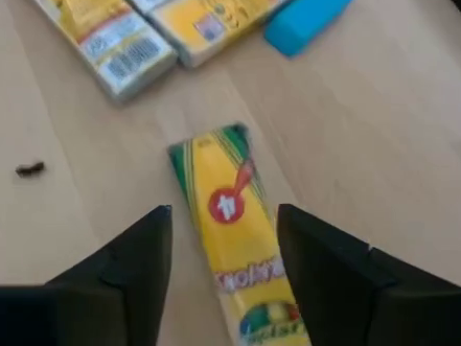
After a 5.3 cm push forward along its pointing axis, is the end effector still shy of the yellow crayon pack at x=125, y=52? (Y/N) Y
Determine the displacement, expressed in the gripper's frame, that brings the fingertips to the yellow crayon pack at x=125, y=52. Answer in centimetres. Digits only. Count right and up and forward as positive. -4.3, 4.7, 7.4
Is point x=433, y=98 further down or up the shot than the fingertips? up
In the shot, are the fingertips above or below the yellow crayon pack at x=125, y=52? below
